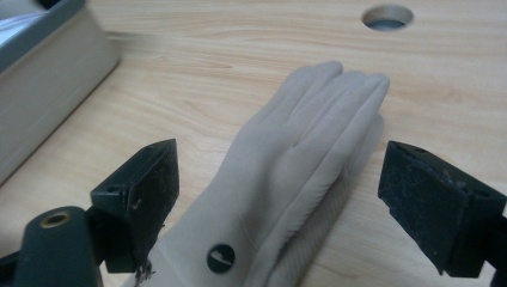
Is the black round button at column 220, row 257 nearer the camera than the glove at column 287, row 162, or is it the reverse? The black round button.
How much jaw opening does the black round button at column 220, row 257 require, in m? 0.015 m.
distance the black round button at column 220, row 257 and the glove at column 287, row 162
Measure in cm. 6.8 cm.
